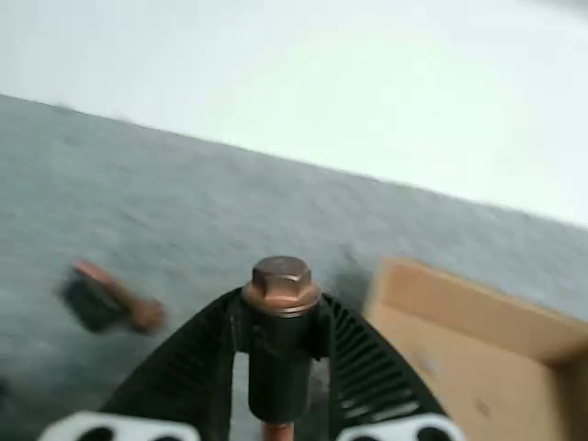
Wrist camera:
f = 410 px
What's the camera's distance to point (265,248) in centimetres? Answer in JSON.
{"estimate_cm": 31}
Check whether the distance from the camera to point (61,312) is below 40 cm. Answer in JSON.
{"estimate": true}
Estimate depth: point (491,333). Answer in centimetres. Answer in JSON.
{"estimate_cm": 28}
